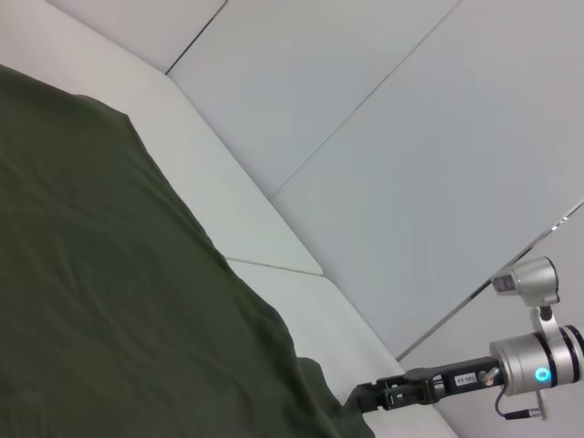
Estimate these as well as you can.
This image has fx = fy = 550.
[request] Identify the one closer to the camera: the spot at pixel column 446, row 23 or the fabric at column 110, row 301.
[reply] The fabric at column 110, row 301 is nearer.
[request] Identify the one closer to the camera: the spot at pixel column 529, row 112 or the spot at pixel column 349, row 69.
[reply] The spot at pixel column 529, row 112 is nearer.
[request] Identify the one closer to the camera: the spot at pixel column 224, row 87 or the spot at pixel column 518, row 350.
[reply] The spot at pixel column 518, row 350 is nearer.
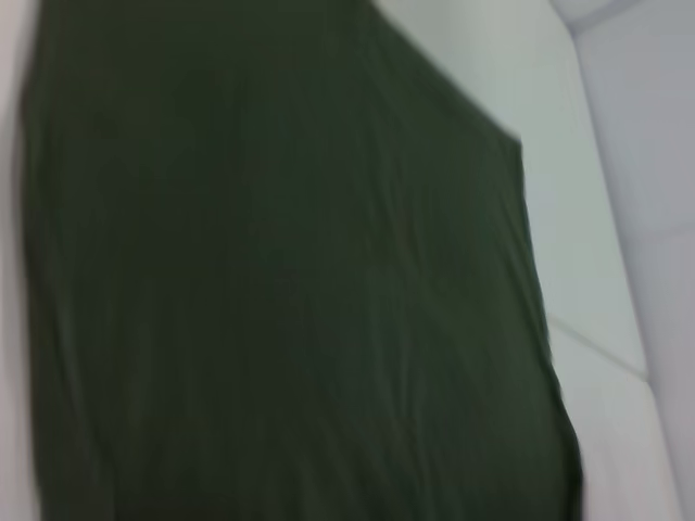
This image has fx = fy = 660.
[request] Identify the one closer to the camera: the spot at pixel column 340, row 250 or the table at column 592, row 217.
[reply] The spot at pixel column 340, row 250 is nearer.
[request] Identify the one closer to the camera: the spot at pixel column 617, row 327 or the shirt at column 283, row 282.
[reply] The shirt at column 283, row 282 is nearer.
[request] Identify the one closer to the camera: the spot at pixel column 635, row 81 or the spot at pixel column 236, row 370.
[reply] The spot at pixel column 236, row 370 is nearer.
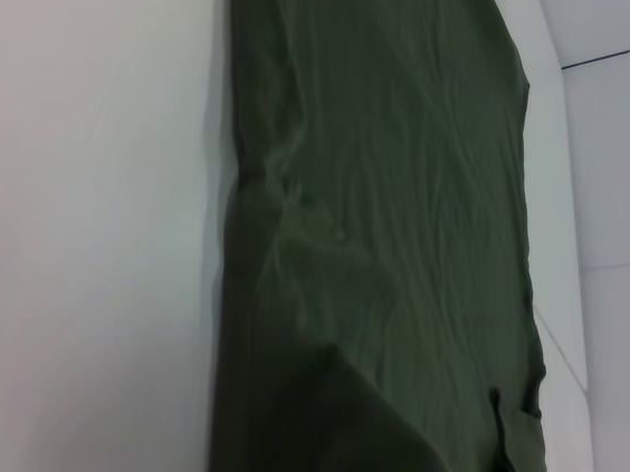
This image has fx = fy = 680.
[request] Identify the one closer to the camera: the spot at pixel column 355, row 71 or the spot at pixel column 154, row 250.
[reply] The spot at pixel column 154, row 250 is nearer.
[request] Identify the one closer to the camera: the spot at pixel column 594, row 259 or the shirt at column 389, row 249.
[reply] The shirt at column 389, row 249 is nearer.
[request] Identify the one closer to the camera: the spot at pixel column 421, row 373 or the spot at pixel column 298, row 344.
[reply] The spot at pixel column 298, row 344 is nearer.
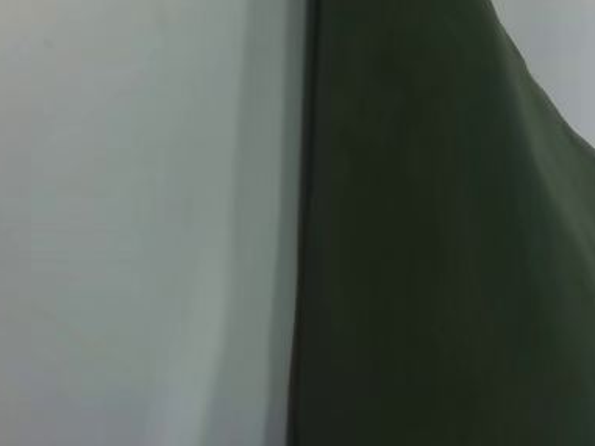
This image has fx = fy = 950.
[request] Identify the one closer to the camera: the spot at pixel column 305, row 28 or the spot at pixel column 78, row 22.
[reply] The spot at pixel column 78, row 22 is nearer.
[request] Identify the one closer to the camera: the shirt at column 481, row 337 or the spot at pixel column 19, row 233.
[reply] The spot at pixel column 19, row 233 is nearer.
